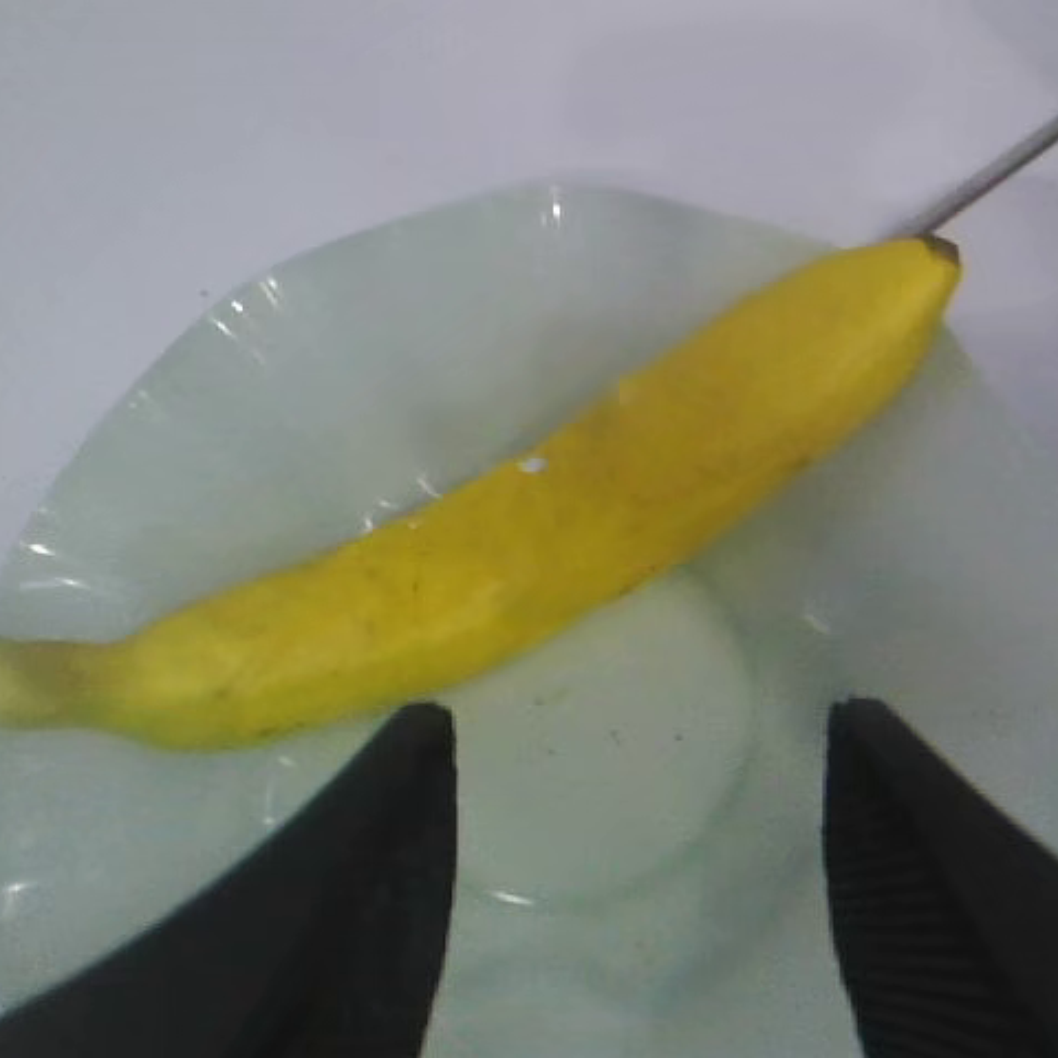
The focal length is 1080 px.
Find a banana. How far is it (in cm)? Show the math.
Position in the image: (382, 622)
Endpoints: (81, 724), (934, 336)
Size in the image = sqrt((934 - 81)^2 + (724 - 336)^2) = 937 px
True size: about 17.4 cm
Depth = focal length * true size / size in the image = 1080 * 17.4 / 937 = 20.1 cm
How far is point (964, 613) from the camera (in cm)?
24.9
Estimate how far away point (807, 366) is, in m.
0.207
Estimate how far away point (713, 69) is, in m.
0.312
